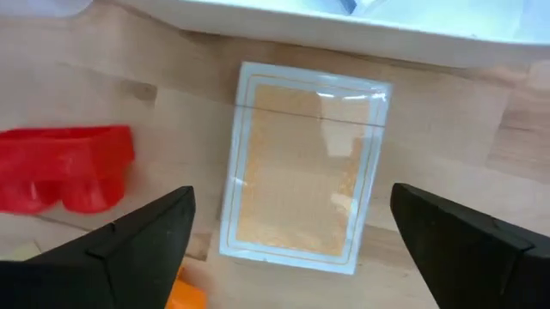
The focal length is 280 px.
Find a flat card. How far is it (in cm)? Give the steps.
Position in the image: (300, 167)
Opposite edges: (287, 264), (317, 71)
Apparent size = sqrt((317 - 287)**2 + (264 - 71)**2) = 195 px
True size ~ 9.1 cm
Depth = focal length * true size / apparent size = 280 * 9.1 / 195 = 13.1 cm
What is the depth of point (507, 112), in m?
0.137
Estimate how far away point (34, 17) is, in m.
0.141
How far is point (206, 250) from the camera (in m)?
0.154
